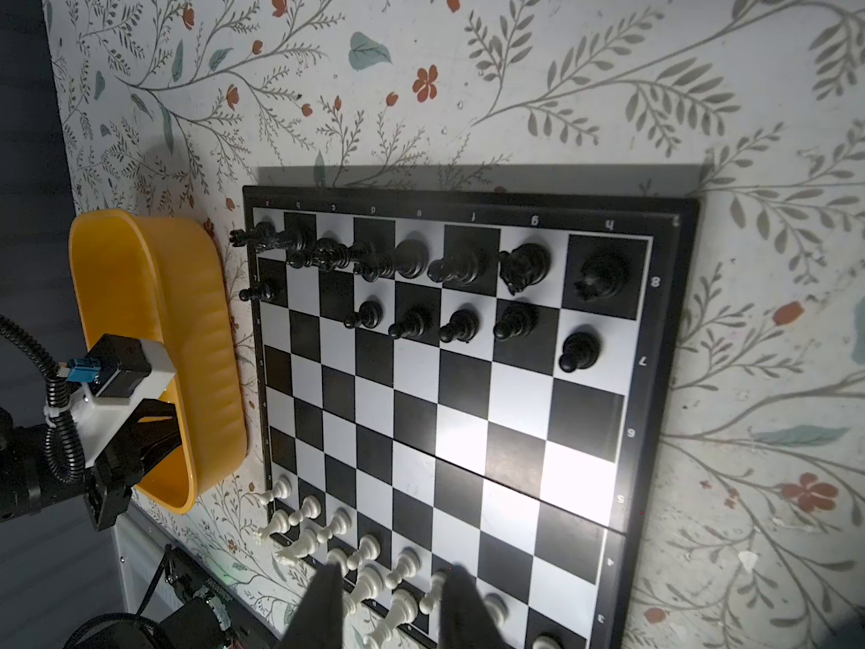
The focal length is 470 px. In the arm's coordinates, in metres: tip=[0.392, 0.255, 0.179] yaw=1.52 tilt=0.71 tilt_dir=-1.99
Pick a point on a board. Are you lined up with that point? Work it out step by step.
Board: at (483, 459)
Spot straight below the gripper: (596, 381)
Error right in the image ≈ -0.055 m
Error up in the image ≈ -0.055 m
Image right, in the arm's axes = (cos(yaw), sin(yaw)) = (cos(1.52), sin(1.52)) = (0.051, 0.999)
Image up, in the arm's axes = (-sin(yaw), cos(yaw)) = (-0.999, 0.051)
Move = error right × image right + error up × image up = -0.055 × (0.051, 0.999) + (-0.055) × (-0.999, 0.051) = (0.052, -0.058) m
New position = tip + move = (0.392, 0.255) + (0.052, -0.058) = (0.444, 0.197) m
Distance to move = √(0.052² + (-0.058)²) = 0.078 m
Lined up (within 0.02 m)? 0.078 ≥ 0.02, so no
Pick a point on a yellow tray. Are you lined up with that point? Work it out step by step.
Yellow tray: at (146, 247)
Spot straight below the gripper: (596, 381)
Error right in the image ≈ -0.304 m
Error up in the image ≈ 0.045 m
Image right, in the arm's axes = (cos(yaw), sin(yaw)) = (cos(1.52), sin(1.52)) = (0.051, 0.999)
Image up, in the arm's axes = (-sin(yaw), cos(yaw)) = (-0.999, 0.051)
Move = error right × image right + error up × image up = -0.304 × (0.051, 0.999) + 0.045 × (-0.999, 0.051) = (-0.060, -0.301) m
New position = tip + move = (0.392, 0.255) + (-0.060, -0.301) = (0.332, -0.046) m
Distance to move = √((-0.060)² + (-0.301)²) = 0.307 m
Lined up (within 0.02 m)? 0.307 ≥ 0.02, so no
